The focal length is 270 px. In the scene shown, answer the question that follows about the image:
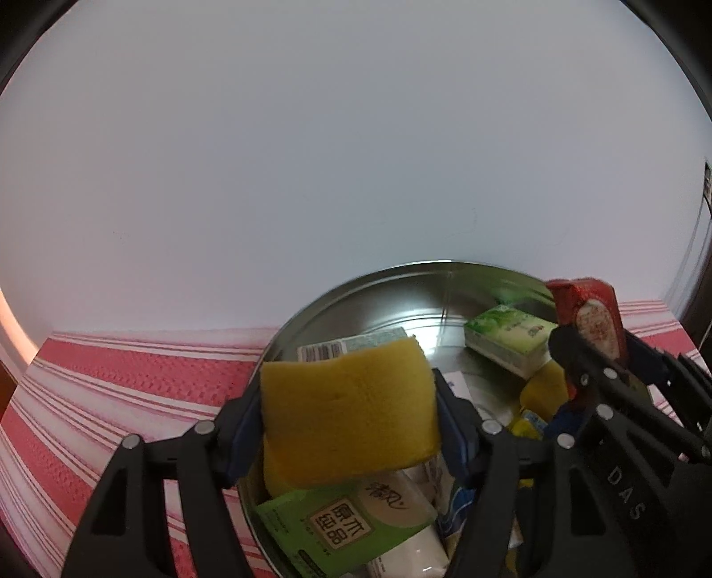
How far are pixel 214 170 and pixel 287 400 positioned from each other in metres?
0.18

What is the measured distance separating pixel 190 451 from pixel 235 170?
7.58 inches

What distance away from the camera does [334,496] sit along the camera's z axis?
10.0 centimetres

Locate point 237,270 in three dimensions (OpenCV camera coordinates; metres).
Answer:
(-0.108, -0.033, 0.229)

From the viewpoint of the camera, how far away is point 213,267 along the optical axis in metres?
0.23

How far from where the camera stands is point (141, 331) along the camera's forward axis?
279 millimetres

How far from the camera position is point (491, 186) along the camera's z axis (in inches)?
7.15

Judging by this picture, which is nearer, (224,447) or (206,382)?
(224,447)

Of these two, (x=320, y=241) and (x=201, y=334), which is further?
(x=201, y=334)

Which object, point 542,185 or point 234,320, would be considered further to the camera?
point 234,320

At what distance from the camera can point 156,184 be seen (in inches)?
6.80

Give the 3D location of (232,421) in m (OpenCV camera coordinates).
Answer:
(-0.041, 0.038, 0.078)

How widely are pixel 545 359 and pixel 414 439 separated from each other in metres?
0.15

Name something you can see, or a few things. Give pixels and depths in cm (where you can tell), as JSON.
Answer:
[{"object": "round metal basin", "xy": [392, 285], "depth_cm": 22.4}, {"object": "white wall", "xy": [312, 156], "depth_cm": 17.3}, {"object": "yellow sponge", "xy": [347, 414], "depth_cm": 8.8}, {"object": "packet", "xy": [592, 316]}]

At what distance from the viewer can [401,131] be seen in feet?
0.53

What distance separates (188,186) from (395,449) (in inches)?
9.23

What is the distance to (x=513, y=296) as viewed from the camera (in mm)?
220

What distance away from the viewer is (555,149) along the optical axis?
0.15 m
